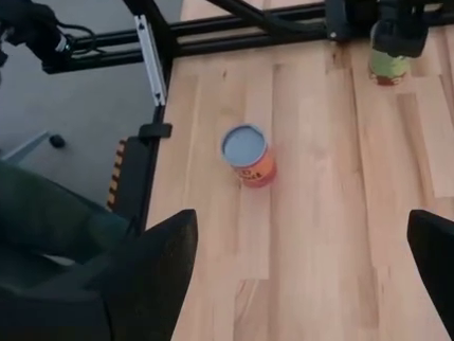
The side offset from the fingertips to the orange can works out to 0.050 m left.
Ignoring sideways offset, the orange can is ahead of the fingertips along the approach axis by 0.341 m.
